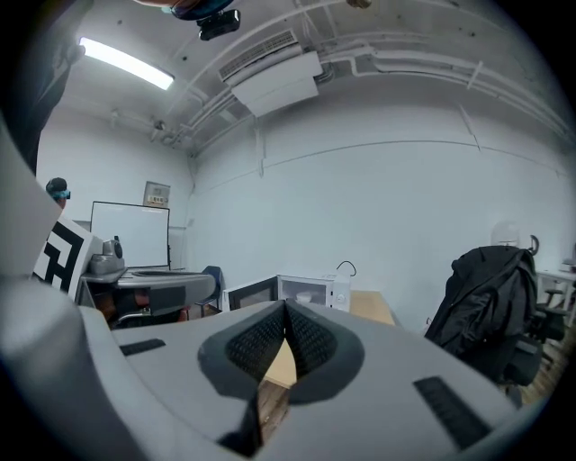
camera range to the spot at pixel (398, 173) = 94 centimetres
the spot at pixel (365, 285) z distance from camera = 103 centimetres
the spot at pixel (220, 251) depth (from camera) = 177 centimetres
